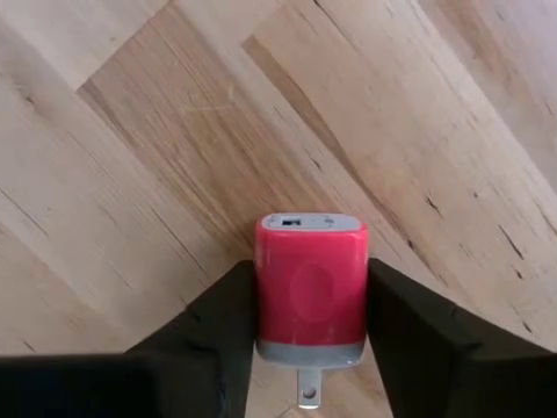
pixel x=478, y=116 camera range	0.11 m
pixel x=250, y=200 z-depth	0.12 m
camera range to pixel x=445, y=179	0.12 m
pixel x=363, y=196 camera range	0.12 m
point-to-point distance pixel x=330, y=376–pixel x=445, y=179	0.08 m
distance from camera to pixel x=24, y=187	0.11 m
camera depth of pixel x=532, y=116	0.11 m
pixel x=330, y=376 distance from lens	0.13 m
